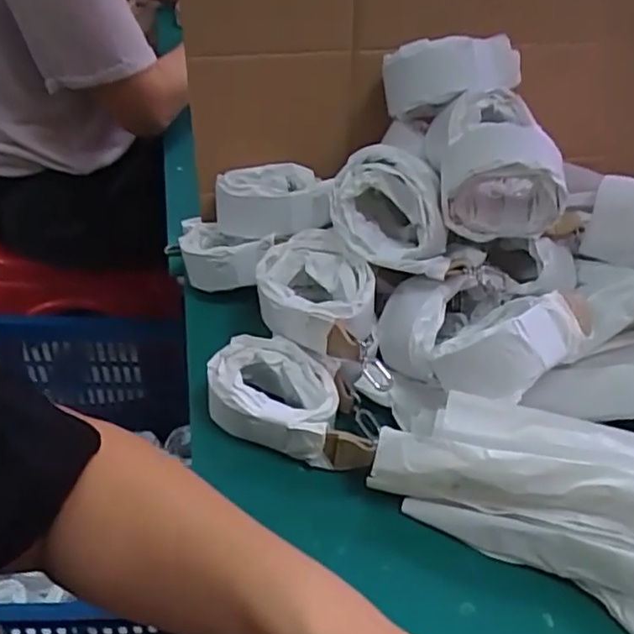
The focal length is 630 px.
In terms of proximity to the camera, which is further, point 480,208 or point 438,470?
point 480,208

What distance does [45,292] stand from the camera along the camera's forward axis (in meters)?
1.083

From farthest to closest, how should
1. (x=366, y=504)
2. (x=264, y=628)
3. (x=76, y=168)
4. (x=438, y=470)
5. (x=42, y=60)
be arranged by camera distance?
1. (x=76, y=168)
2. (x=42, y=60)
3. (x=366, y=504)
4. (x=438, y=470)
5. (x=264, y=628)

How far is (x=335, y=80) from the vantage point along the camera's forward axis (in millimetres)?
619

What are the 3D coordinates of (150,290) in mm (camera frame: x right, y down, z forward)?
(-287, -47, 1083)

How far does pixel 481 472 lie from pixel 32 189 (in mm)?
946

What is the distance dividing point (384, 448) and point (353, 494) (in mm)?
62

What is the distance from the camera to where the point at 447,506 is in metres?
0.451

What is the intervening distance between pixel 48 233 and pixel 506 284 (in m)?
0.865

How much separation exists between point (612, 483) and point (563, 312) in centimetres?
11.9

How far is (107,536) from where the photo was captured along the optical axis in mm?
296

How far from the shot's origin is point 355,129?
690 millimetres

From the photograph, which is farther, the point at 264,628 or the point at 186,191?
the point at 186,191

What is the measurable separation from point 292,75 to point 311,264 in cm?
21.1

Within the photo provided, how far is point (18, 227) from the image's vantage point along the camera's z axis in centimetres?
111.1

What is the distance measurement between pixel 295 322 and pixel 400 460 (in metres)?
0.140

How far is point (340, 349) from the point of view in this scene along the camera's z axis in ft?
1.612

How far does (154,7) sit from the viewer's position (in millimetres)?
1251

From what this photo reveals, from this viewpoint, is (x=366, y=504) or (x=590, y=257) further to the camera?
(x=590, y=257)

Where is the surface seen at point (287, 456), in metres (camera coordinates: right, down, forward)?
(-0.023, 0.109, 0.492)

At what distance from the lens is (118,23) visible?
797 millimetres

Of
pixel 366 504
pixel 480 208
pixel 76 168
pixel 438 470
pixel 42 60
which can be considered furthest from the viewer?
pixel 76 168

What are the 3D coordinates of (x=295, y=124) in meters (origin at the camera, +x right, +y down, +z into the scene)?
(-0.025, -0.221, 0.718)
